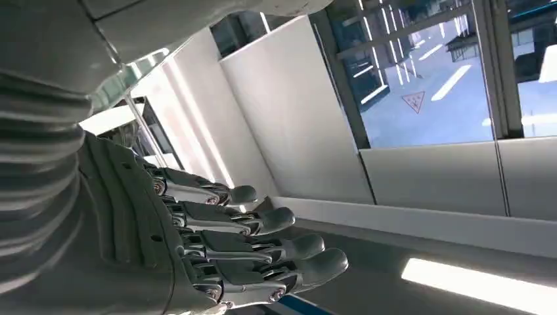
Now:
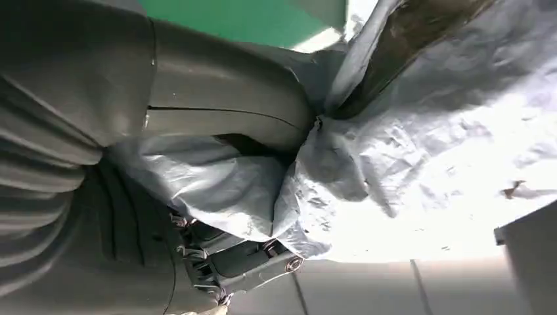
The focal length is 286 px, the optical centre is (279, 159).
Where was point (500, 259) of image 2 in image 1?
out of view
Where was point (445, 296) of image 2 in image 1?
[530, 179]
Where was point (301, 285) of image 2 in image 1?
[368, 169]
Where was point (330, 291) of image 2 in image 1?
[398, 174]
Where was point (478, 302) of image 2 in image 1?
out of view
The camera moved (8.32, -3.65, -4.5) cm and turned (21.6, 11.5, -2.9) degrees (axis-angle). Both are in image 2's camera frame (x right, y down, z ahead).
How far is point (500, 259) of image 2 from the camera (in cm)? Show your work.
Same point in image 1: out of view, so can't triangulate
Estimated depth: about 218.9 cm
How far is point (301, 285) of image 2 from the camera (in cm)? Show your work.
Same point in image 1: (368, 169)
Lens distortion: small
Without the rotation = (368, 169) rotated by (-21.6, -11.5, 2.9) degrees = (309, 285)
Shift in x = 309 - 301 = 8 px, too small to triangulate
Estimated depth: about 296.6 cm
